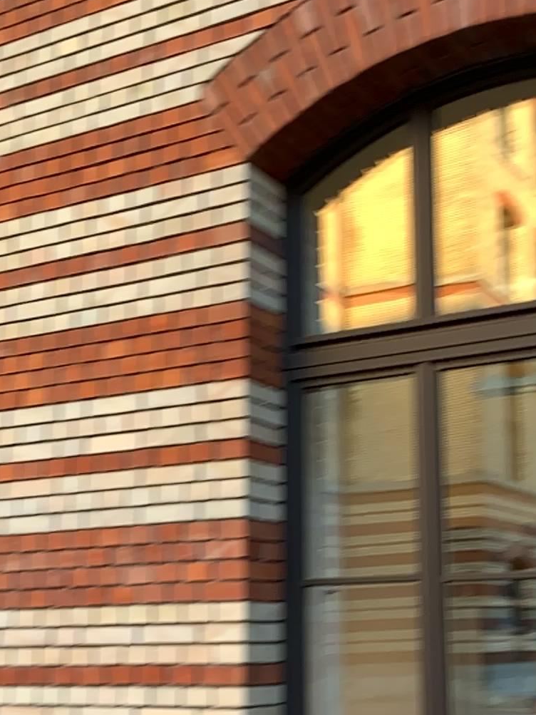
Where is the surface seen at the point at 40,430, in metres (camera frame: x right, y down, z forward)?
(-0.87, 0.28, 4.40)

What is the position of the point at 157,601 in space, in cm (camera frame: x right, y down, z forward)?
(-39, 85, 395)

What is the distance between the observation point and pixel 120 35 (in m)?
4.63

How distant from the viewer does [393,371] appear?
4015 millimetres

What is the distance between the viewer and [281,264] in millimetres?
4088

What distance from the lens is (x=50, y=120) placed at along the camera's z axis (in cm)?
473

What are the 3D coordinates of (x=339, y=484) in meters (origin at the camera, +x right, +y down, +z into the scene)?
(0.28, 0.50, 4.44)

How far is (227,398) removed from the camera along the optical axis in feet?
13.0

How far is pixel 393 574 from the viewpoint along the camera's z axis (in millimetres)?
4253

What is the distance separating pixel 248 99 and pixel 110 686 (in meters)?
2.17

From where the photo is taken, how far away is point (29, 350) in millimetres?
4521

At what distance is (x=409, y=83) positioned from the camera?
4009 mm

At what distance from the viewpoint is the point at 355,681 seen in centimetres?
422

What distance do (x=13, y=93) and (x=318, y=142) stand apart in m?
1.44
